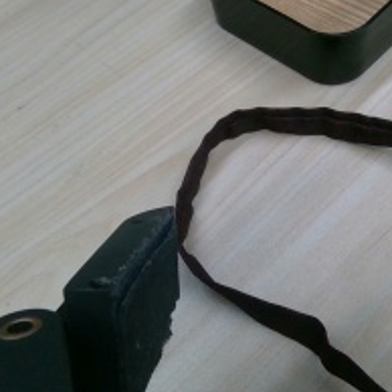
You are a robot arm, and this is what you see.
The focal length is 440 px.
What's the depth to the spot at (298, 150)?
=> 192 mm.
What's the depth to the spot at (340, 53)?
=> 189 mm.
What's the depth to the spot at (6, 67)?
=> 265 mm.
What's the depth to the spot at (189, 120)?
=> 216 mm.
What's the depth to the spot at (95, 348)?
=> 72 mm.
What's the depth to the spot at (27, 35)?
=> 276 mm.
